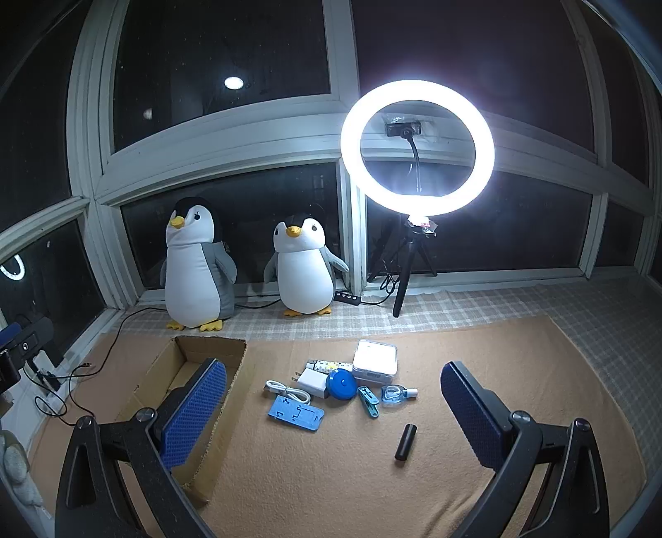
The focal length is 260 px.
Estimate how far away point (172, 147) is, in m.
0.43
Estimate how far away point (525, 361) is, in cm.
36.8
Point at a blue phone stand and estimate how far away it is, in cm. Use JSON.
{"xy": [296, 411], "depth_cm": 33.7}
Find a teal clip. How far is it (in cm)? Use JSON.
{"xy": [368, 400], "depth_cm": 33.3}
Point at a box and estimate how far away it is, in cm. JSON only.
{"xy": [215, 347], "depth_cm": 41.2}
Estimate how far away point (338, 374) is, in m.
0.37
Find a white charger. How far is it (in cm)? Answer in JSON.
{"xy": [313, 381], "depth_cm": 36.9}
